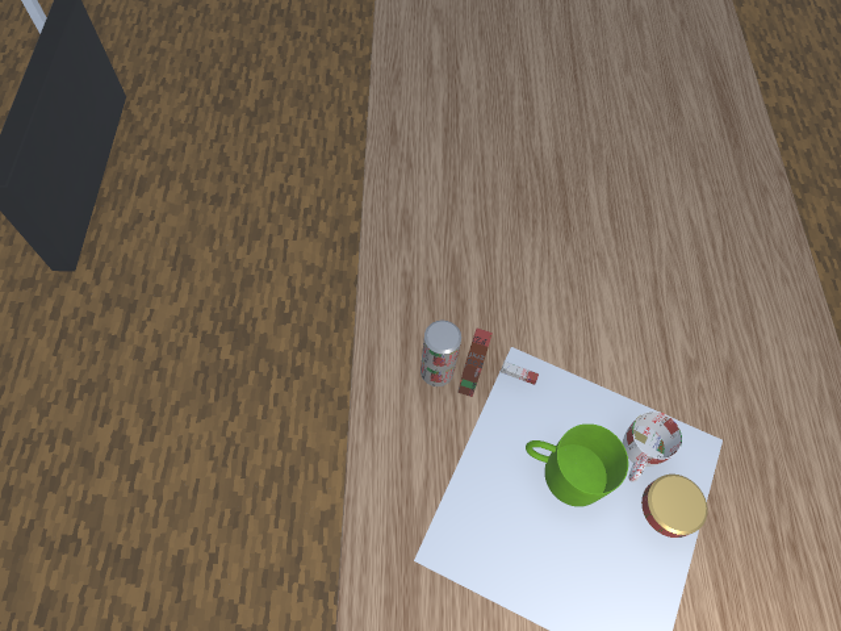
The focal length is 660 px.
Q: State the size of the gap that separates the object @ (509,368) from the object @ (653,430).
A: 152 mm.
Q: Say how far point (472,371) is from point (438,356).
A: 56 mm.
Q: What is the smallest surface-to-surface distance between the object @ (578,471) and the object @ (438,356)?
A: 154 mm.
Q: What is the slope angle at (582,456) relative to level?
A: 0°.
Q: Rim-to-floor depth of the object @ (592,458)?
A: 88 mm.
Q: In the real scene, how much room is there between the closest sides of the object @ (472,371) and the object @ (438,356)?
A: 14 mm.
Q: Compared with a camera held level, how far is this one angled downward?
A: 62°.
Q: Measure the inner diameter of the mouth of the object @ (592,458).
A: 95 mm.
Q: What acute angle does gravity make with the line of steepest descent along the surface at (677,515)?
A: 90°.
